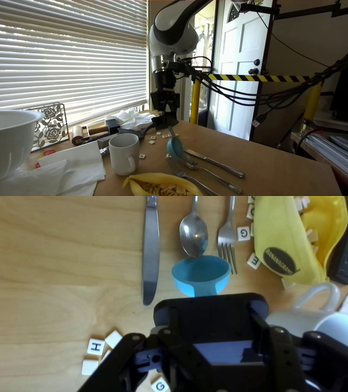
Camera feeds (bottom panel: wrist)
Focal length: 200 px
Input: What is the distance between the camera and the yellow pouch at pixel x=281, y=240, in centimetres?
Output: 27.1 centimetres
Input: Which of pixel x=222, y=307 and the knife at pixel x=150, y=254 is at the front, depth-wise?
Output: Pixel x=222, y=307
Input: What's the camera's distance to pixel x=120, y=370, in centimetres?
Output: 9.0 centimetres
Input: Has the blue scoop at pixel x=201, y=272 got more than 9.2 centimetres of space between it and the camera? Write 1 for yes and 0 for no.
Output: 1
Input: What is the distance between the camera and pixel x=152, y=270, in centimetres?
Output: 27.0 centimetres
